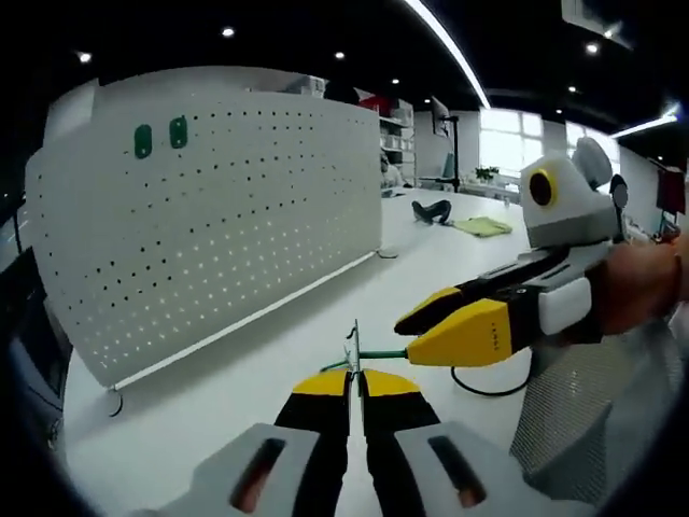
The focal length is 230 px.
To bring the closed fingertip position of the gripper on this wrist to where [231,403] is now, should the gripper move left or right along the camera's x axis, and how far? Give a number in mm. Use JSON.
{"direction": "left", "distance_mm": 142}

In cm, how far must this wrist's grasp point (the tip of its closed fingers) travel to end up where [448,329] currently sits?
6.2

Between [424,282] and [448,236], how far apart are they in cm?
35.0

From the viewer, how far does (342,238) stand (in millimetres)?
498

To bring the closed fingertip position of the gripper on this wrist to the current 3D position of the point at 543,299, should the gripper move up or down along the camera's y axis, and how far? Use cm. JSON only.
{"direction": "up", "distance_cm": 3.4}

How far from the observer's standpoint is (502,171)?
13.760 ft

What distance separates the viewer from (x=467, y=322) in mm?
83

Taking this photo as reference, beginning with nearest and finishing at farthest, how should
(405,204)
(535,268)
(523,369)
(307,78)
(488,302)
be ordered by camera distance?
(488,302), (535,268), (523,369), (405,204), (307,78)

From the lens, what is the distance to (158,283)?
0.749 ft

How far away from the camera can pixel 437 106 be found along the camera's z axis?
1564 mm

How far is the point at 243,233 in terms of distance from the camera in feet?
1.048

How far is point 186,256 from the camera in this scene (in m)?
0.256

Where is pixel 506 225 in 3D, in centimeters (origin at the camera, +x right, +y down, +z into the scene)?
(63.7, -15.5, 76.3)

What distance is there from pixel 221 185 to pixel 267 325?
23.3cm

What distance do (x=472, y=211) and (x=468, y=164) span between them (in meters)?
4.726

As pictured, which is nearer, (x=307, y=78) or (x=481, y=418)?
(x=481, y=418)

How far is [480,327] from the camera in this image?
0.265 feet

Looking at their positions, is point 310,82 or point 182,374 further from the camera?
point 310,82

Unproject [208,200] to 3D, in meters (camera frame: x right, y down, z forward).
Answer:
(-0.196, -0.086, 0.261)

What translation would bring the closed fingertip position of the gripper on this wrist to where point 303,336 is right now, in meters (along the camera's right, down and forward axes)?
(-0.070, 0.061, 0.207)

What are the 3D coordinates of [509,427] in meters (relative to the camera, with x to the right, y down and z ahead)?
(0.177, 0.181, 0.155)

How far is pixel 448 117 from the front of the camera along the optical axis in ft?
5.421

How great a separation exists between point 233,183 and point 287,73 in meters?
3.521

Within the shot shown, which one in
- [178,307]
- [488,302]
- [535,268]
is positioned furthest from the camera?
[178,307]

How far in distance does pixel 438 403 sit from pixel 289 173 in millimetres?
396

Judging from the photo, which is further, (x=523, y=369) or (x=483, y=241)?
(x=483, y=241)

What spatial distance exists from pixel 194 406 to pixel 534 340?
1.115 feet
